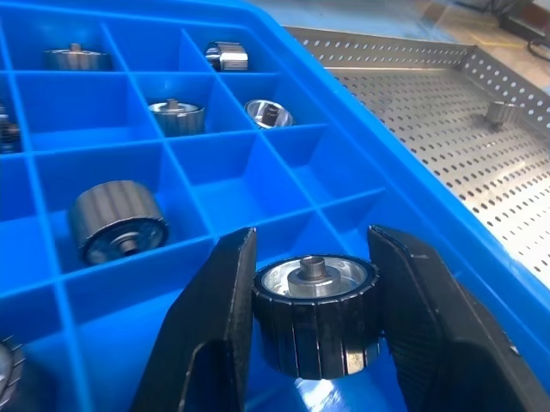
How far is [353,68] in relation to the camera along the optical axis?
388mm

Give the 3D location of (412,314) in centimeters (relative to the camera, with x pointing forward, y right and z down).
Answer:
(6.6, 2.8, 2.1)

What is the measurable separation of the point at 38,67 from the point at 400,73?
39.2cm

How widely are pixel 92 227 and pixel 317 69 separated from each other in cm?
15.5

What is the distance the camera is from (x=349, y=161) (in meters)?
0.183

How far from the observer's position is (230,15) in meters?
0.227

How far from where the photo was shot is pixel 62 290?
0.312ft

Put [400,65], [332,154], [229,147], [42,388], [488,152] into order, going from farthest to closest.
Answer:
[400,65] > [488,152] > [332,154] > [229,147] > [42,388]

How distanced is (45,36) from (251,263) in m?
0.175

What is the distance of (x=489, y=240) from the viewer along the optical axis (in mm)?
133

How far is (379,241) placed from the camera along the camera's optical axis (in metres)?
0.087

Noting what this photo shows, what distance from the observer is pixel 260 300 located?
79 millimetres

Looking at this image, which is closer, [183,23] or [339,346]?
[339,346]

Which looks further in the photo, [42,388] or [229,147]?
[229,147]

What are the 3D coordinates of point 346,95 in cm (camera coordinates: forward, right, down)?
(19.1, 4.3, -6.4)

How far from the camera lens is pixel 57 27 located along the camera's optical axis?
0.172 metres

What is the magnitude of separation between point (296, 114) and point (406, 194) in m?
0.089

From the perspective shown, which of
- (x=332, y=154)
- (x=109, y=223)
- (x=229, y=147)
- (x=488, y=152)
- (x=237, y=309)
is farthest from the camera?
(x=488, y=152)

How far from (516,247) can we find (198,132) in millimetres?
251

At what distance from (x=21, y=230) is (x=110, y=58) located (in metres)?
0.105

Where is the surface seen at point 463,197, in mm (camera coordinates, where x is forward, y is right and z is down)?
(281, 162, -8)

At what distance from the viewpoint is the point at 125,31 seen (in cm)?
19.1

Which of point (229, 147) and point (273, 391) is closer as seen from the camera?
point (273, 391)
